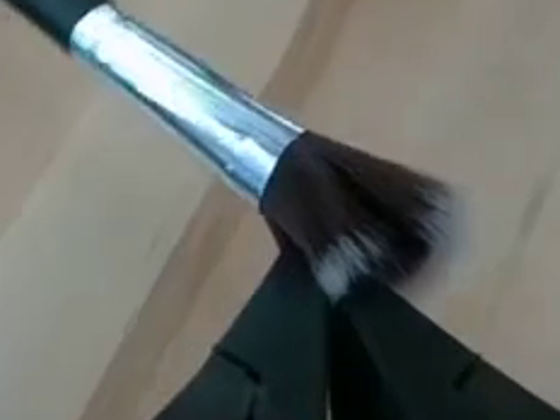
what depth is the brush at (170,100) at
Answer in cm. 11.6
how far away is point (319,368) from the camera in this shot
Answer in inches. 3.0
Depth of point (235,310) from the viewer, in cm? 18.5
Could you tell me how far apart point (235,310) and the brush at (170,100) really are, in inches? 3.1
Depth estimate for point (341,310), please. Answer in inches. 3.6
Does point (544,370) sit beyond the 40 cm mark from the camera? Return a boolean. false
